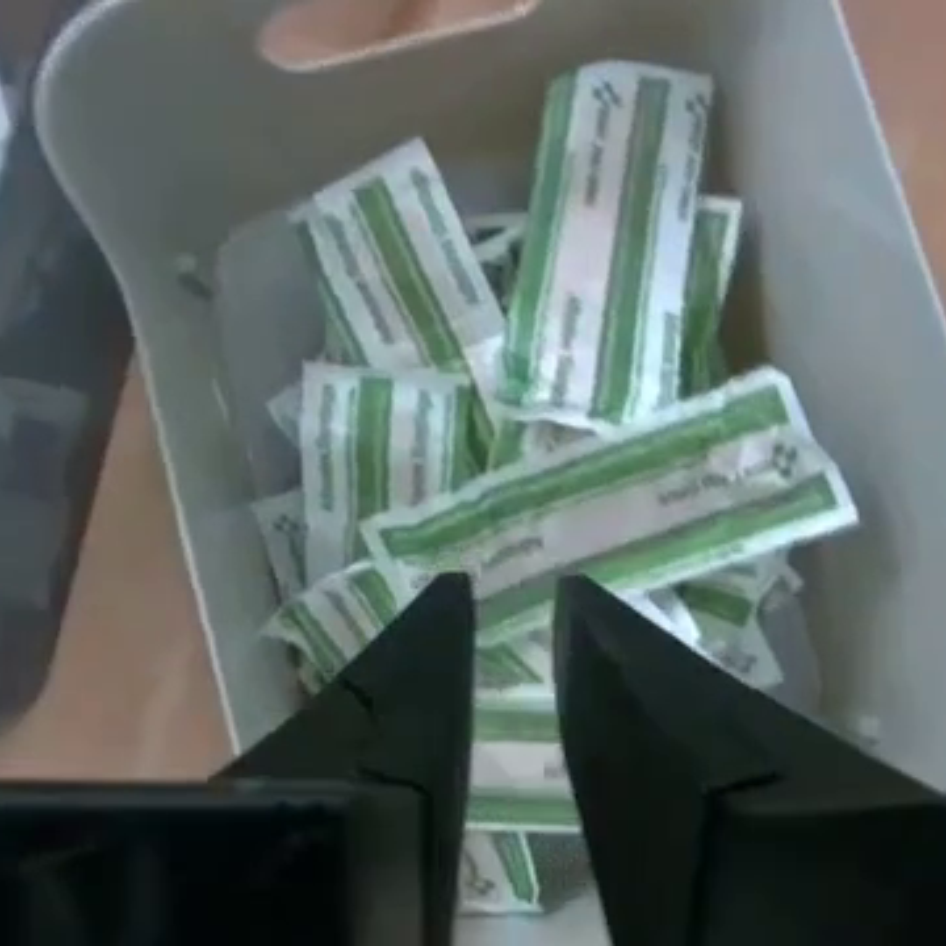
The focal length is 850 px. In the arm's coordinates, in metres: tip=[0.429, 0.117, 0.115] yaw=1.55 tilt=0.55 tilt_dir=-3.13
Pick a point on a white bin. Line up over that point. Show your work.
White bin: at (195, 135)
Going straight down, the gripper lands at: (505, 639)
Gap right in the picture: about -0.064 m
Gap up in the picture: about 0.105 m
Picture right, in the arm's axes = (cos(yaw), sin(yaw)) = (cos(1.55), sin(1.55)) = (0.021, 1.000)
Picture up, in the arm's axes = (-sin(yaw), cos(yaw)) = (-1.000, 0.021)
Move = gap right * picture right + gap up * picture up = -0.064 * (0.021, 1.000) + 0.105 * (-1.000, 0.021) = (-0.106, -0.062) m
Goal = tip + move = (0.429, 0.117) + (-0.106, -0.062) = (0.323, 0.055) m
Length of the move = sqrt((-0.106)^2 + (-0.062)^2) = 0.123 m
Lined up before the move (within 0.02 m)? 0.123 >= 0.02, so no
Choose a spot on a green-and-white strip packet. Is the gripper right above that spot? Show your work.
Green-and-white strip packet: at (592, 342)
Going straight down, the gripper lands at: (505, 639)
Gap right in the picture: about 0.018 m
Gap up in the picture: about 0.057 m
Picture right, in the arm's axes = (cos(yaw), sin(yaw)) = (cos(1.55), sin(1.55)) = (0.021, 1.000)
Picture up, in the arm's axes = (-sin(yaw), cos(yaw)) = (-1.000, 0.021)
Move = gap right * picture right + gap up * picture up = 0.018 * (0.021, 1.000) + 0.057 * (-1.000, 0.021) = (-0.057, 0.019) m
Goal = tip + move = (0.429, 0.117) + (-0.057, 0.019) = (0.372, 0.136) m
Length of the move = sqrt((-0.057)^2 + 0.019^2) = 0.060 m
Lined up (within 0.02 m)? 0.060 >= 0.02, so no
